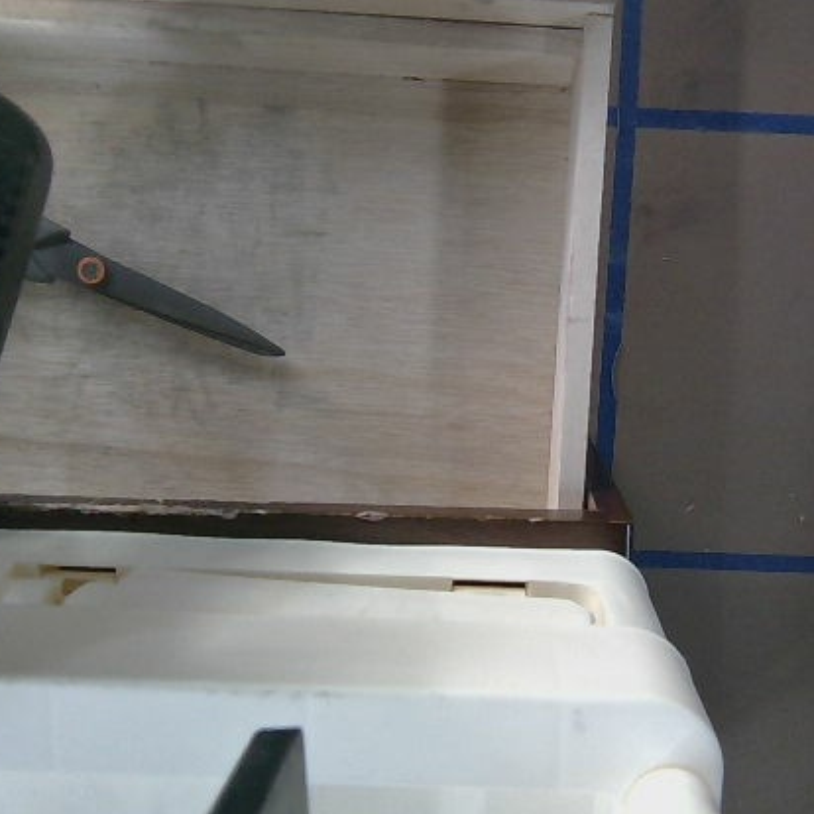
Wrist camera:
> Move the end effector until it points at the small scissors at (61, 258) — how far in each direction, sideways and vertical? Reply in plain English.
The sideways and vertical offset from the gripper's axis to the small scissors at (61, 258) is 188 mm left and 96 mm up.
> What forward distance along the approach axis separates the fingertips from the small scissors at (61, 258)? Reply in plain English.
In the gripper's forward direction, the gap from the tips to the small scissors at (61, 258) measures 204 mm.
